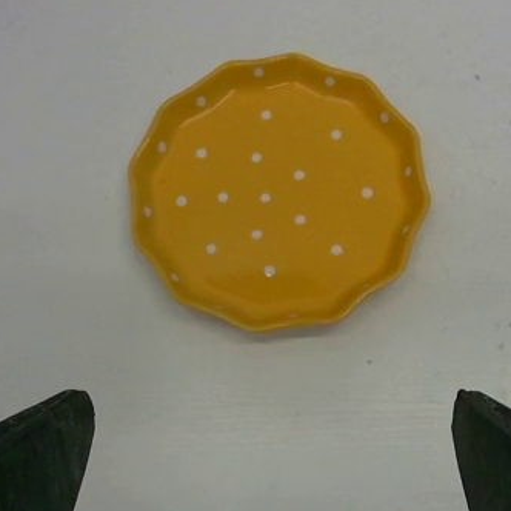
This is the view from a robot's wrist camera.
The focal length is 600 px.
[request] What is the depth value of the orange dotted plate at (277, 191), in cm?
[reply] 39.9 cm
[request] Would you mind estimating how wide the orange dotted plate at (277, 191) is, in cm?
[reply] 19.0 cm
